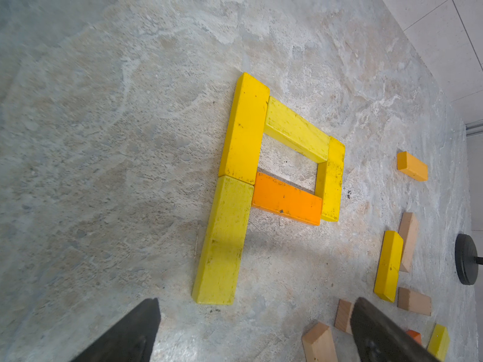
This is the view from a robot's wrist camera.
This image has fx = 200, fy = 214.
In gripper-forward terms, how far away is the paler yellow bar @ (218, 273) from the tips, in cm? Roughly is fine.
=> 4 centimeters.
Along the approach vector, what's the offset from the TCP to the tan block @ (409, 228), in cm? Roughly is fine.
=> 20 centimeters.
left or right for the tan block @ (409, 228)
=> Right.
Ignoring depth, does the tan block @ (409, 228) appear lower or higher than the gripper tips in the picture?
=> Higher.
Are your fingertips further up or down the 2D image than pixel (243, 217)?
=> Down.
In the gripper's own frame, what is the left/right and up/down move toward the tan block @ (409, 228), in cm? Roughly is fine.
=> Right by 24 centimeters and down by 11 centimeters.
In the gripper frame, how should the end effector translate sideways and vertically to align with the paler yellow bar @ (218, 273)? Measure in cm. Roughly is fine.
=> Left by 3 centimeters and down by 3 centimeters.
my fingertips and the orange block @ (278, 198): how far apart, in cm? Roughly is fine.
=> 10 centimeters.
